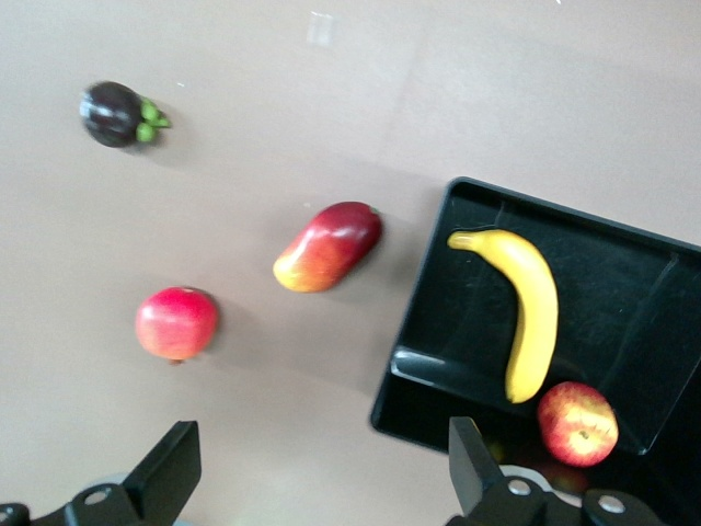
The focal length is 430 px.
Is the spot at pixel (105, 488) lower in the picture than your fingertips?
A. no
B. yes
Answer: B
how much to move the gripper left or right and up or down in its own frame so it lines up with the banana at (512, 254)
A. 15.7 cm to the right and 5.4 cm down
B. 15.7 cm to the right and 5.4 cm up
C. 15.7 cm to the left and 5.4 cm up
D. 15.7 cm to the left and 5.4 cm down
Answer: B
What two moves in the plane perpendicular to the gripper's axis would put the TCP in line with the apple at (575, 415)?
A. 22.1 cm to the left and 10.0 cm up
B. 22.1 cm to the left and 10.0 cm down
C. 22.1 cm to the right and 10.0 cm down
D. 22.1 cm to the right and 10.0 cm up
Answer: C
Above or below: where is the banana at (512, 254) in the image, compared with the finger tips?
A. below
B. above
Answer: B
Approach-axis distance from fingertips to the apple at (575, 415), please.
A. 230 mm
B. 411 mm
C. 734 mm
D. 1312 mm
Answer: A
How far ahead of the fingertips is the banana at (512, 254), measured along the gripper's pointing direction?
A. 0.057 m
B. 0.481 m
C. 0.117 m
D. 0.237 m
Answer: D
